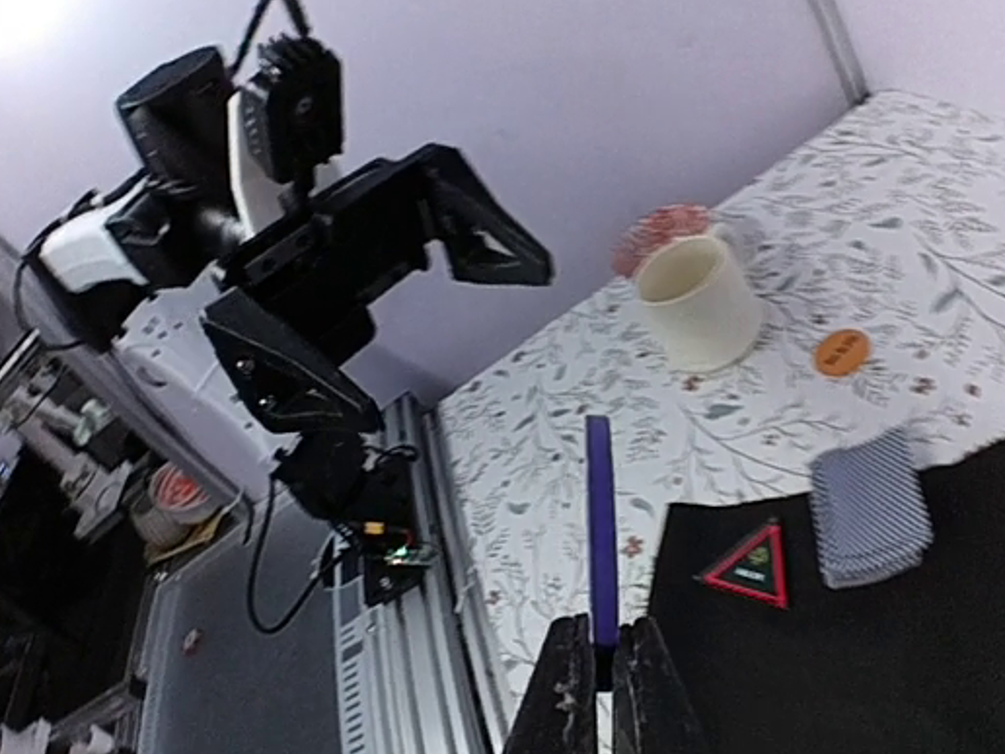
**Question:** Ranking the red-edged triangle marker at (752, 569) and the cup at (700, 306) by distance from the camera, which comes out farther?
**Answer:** cup

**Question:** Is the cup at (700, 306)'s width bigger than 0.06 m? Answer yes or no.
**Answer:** yes

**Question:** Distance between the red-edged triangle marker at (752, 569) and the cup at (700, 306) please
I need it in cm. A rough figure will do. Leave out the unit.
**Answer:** 22

